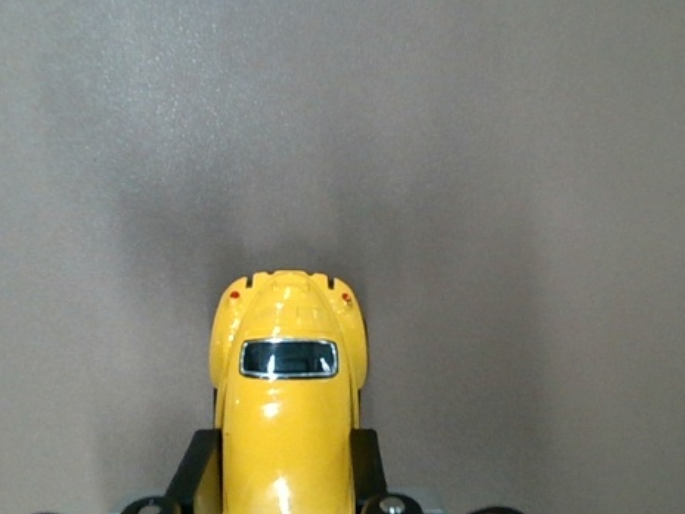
- Tell me the distance from the viewpoint to the car at (285,402).
(A) 6in
(B) 39in
(C) 11in
(D) 21in
- A
- If you measured straight from the car at (285,402) to the surface at (121,194) with a ruler, what would you get?
(A) 3in
(B) 13in
(C) 5in
(D) 8in
- A
- How far off is the surface at (653,331) from whoever took this picture?
(A) 17in
(B) 12in
(C) 8in
- C
- Could you check if the surface at (121,194) is closer to the camera than 3in?
(A) Yes
(B) No
- B
- Guess how far the surface at (195,460) is from the lens.
(A) 12in
(B) 6in
- B
